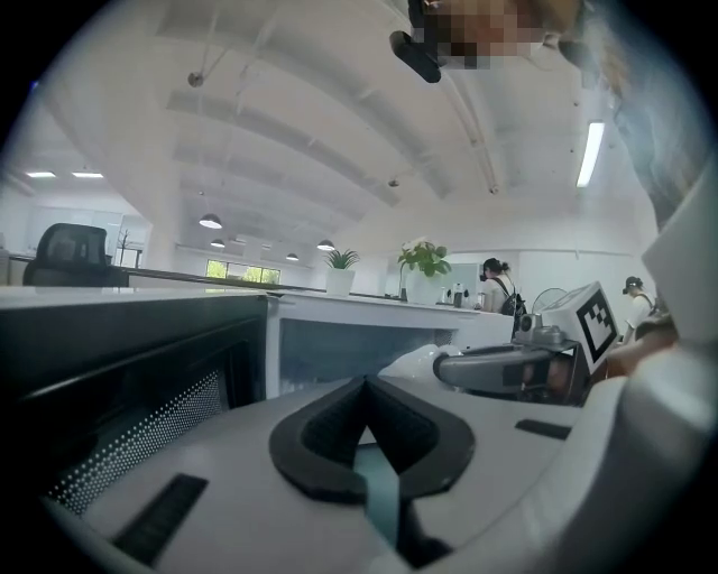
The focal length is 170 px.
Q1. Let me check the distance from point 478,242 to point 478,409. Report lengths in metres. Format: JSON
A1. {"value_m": 3.93}

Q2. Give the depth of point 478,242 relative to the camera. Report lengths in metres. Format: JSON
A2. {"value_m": 3.02}

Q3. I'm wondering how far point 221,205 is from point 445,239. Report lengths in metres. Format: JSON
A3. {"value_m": 5.96}

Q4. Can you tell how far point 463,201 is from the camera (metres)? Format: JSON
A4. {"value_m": 3.19}

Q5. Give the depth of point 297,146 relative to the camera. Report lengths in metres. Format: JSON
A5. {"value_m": 2.53}

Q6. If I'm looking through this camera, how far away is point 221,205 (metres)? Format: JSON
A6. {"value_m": 3.69}

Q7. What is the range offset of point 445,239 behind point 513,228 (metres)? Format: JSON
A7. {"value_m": 0.96}

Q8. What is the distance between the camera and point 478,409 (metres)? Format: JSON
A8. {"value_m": 0.05}

